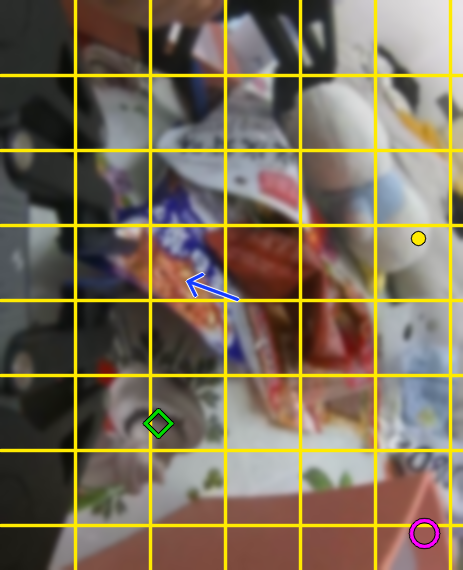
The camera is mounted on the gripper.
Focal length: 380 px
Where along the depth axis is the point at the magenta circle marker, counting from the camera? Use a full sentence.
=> The point at the magenta circle marker sits about 10.2 cm away.
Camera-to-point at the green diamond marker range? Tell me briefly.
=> It's 17.4 cm away.
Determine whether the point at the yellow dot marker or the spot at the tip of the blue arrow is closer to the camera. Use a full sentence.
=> The nearer one is the spot at the tip of the blue arrow.
